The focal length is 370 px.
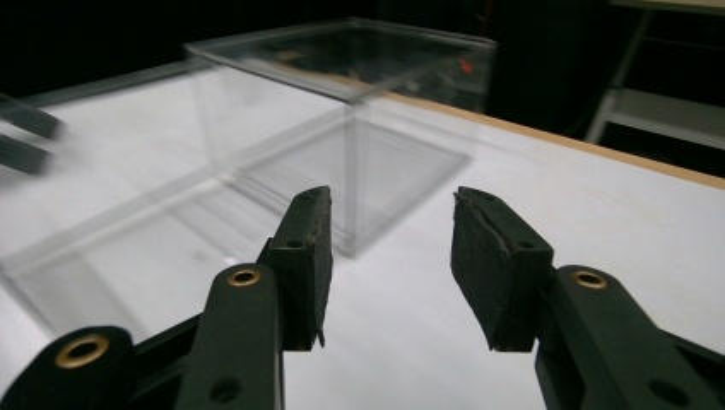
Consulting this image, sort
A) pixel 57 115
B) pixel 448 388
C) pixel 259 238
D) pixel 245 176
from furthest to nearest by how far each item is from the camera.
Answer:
1. pixel 57 115
2. pixel 245 176
3. pixel 259 238
4. pixel 448 388

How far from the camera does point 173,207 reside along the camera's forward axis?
0.297 meters

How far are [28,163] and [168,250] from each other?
179 millimetres

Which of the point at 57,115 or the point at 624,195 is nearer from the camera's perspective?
the point at 624,195

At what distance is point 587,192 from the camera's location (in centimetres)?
32.9

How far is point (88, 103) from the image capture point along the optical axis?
47.5 centimetres

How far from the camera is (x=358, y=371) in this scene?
0.188m

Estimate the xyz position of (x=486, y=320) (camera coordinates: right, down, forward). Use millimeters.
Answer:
(29, 26, 85)

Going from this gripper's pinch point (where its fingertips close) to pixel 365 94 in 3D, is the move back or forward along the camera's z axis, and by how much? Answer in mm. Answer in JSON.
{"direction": "forward", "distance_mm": 82}

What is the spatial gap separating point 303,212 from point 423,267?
0.172m

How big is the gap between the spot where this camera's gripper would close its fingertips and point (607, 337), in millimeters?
64

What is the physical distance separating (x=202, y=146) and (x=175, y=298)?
0.682 ft

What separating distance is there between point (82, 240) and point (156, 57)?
0.477m

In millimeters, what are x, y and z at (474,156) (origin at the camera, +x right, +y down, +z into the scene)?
(116, -51, 380)

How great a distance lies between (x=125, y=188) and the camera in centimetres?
31.8

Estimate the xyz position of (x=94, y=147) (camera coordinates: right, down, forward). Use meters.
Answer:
(-0.274, -0.060, 0.379)

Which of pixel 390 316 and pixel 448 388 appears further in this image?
pixel 390 316

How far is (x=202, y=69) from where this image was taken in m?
0.262

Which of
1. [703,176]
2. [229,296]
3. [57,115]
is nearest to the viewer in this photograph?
[229,296]

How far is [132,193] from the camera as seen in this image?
1.023 feet

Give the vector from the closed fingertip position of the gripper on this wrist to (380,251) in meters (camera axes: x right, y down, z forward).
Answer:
(0.005, 0.024, 0.148)

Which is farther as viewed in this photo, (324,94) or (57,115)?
(57,115)

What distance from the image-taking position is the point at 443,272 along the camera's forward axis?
0.808ft

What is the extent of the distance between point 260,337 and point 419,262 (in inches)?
8.05

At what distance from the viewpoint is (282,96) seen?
226mm

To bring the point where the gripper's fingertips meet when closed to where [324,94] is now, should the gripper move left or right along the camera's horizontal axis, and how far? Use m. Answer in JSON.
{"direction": "left", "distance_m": 0.029}

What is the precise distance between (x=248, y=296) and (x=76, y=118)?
50.0 centimetres
